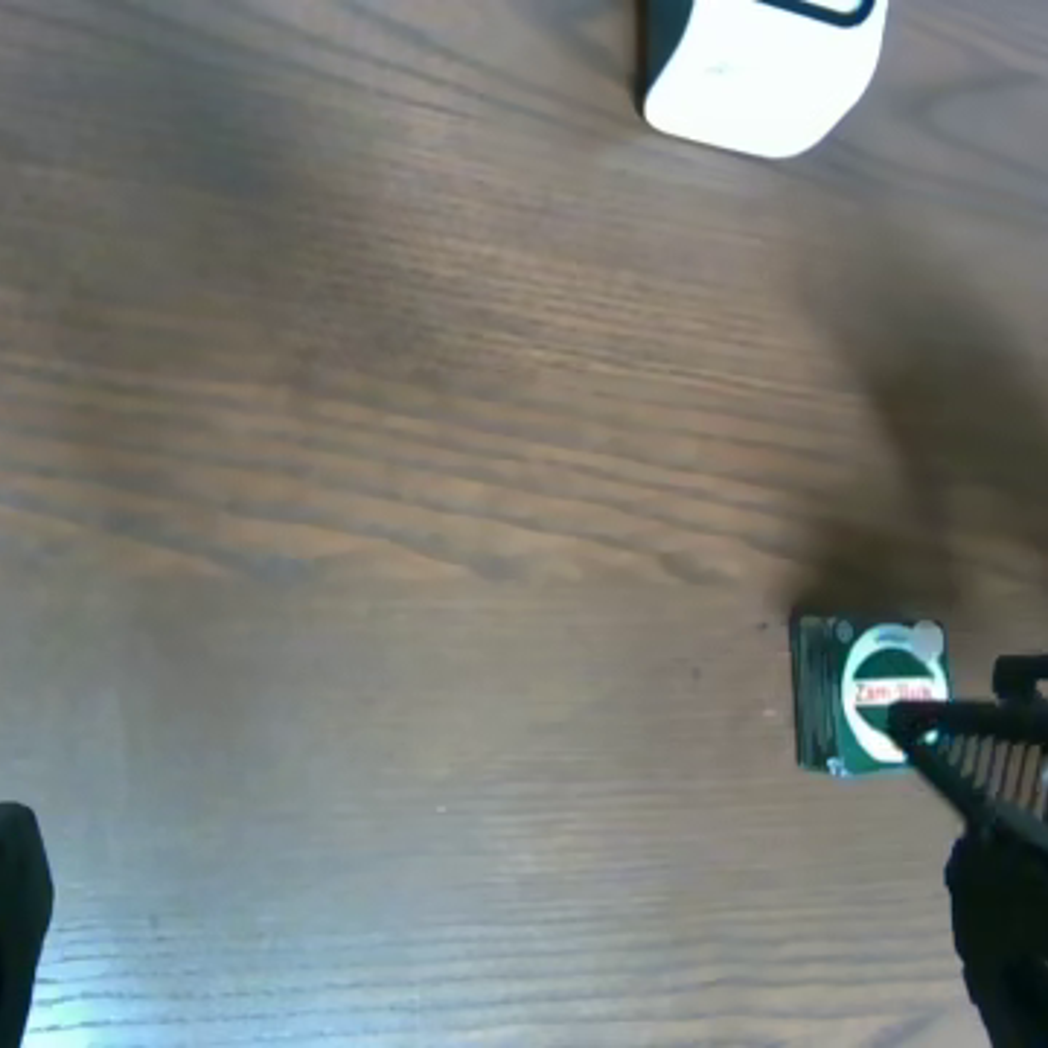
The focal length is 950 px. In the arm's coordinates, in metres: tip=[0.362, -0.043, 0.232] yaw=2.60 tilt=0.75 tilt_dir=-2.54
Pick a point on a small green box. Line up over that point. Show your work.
Small green box: pixel (868, 665)
Spot straight below the gripper: (227, 764)
Offset right in the picture: about 0.245 m
Offset up in the picture: about 0.040 m
Picture right, in the arm's axes = (cos(yaw), sin(yaw)) = (cos(2.60), sin(2.60)) = (-0.857, 0.516)
Picture up, in the arm's axes = (-sin(yaw), cos(yaw)) = (-0.516, -0.857)
Move = offset right * picture right + offset up * picture up = 0.245 * (-0.857, 0.516) + 0.040 * (-0.516, -0.857) = (-0.231, 0.092) m
New position = tip + move = (0.362, -0.043) + (-0.231, 0.092) = (0.131, 0.049) m
Length of the move = sqrt((-0.231)^2 + 0.092^2) = 0.249 m
Lined up before the move (within 0.02 m)? 0.249 >= 0.02, so no
